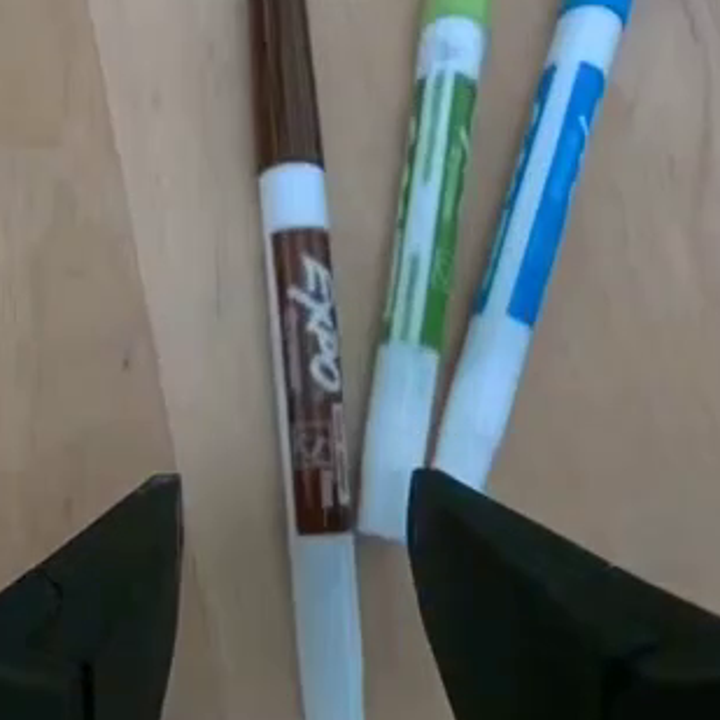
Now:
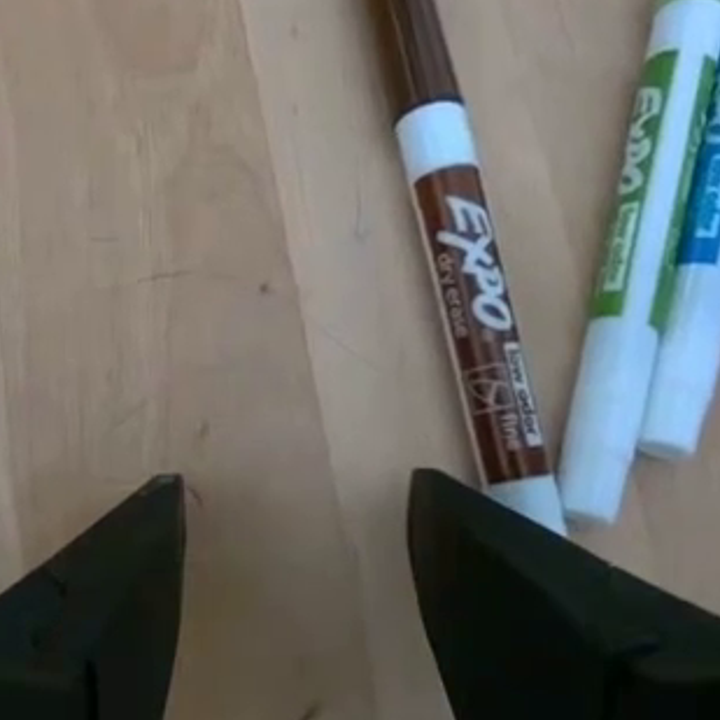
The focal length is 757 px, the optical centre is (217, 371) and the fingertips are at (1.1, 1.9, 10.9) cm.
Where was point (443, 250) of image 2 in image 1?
[290, 305]
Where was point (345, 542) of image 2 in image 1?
[200, 600]
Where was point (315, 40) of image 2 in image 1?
[176, 108]
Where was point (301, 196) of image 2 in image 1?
[162, 265]
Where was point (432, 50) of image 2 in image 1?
[300, 111]
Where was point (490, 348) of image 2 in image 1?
[320, 407]
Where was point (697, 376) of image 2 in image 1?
[496, 420]
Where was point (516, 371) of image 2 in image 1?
[338, 430]
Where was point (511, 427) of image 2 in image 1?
[329, 484]
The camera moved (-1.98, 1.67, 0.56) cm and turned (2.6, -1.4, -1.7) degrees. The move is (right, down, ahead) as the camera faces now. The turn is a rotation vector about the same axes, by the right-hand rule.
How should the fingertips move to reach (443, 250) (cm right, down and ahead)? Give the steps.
In image 1: (290, 305)
Lens distortion: small
Corrected for the turn = (290, 305) rotated by (-2.6, 1.4, 1.7) degrees = (310, 342)
Parallax in x = 310 - 443 = -133 px
Pixels from centre = 310 - 217 = 93 px
Depth = (focal length · move right - pixels from centre · move ahead) / parallax = (757 · (-1.98) - 93 · 0.56) / (-133) = (-1498.86 - 52.08) / (-133) = -1550.94 / (-133) = 11.7 cm
Right of the camera = (x - centre x) · depth / focal length = (443 - 217) · 11.7 / 757 = 3.5 cm
Down from the camera = (y - centre y) · depth / focal length = (250 - 371) · 11.7 / 757 = -1.9 cm
Offset = (right, down, depth) - fingertips = (3.5, -1.9, 11.7) - (1.1, 1.9, 10.9) = (2.4, -3.8, 0.8) cm
If I closed now, would that point be between the fingertips? no
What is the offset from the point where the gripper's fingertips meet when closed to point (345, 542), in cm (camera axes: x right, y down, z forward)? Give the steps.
In image 1: (200, 600)
Lens distortion: small
Corrected for the turn = (200, 600) rotated by (-2.6, 1.4, 1.7) degrees = (211, 638)
Parallax in x = 211 - 345 = -134 px
Pixels from centre = 211 - 217 = -6 px
Depth = (focal length · move right - pixels from centre · move ahead) / parallax = (757 · (-1.98) - (-6) · 0.56) / (-134) = (-1498.86 - (-3.36)) / (-134) = -1495.5 / (-134) = 11.2 cm
Right of the camera = (x - centre x) · depth / focal length = (345 - 217) · 11.2 / 757 = 1.9 cm
Down from the camera = (y - centre y) · depth / focal length = (542 - 371) · 11.2 / 757 = 2.5 cm
Offset = (right, down, depth) - fingertips = (1.9, 2.5, 11.2) - (1.1, 1.9, 10.9) = (0.8, 0.6, 0.3) cm
If I closed now, would that point be between the fingertips? yes
